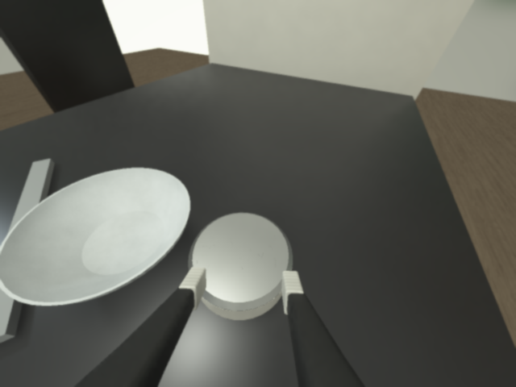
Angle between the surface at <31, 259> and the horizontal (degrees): 49
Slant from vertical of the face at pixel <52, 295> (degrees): 37
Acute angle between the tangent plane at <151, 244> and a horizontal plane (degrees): 0
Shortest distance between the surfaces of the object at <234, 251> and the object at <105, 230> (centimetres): 1.2
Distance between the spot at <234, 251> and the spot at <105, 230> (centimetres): 14.1
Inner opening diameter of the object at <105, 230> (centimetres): 13.3
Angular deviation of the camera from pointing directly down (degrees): 45
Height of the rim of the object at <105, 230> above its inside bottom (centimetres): 3.5
